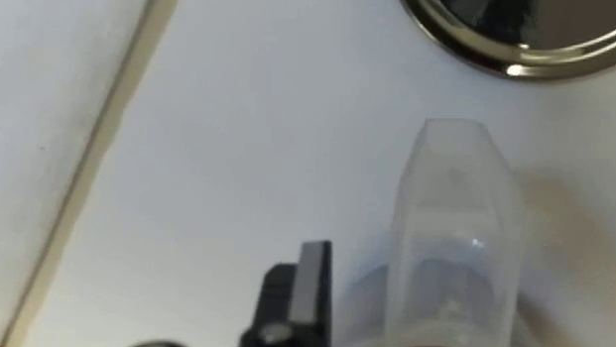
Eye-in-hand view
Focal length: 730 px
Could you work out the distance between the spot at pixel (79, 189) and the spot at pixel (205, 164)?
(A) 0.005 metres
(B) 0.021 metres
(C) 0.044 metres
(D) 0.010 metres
(C)

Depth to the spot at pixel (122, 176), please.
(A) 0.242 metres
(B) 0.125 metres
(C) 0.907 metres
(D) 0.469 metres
(A)

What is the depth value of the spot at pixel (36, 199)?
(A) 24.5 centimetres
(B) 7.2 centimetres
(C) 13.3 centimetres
(A)

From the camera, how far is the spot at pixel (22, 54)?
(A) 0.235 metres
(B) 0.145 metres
(A)

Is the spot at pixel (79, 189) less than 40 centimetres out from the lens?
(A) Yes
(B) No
(A)

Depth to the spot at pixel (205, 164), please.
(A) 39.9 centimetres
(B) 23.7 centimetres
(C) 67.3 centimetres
(B)

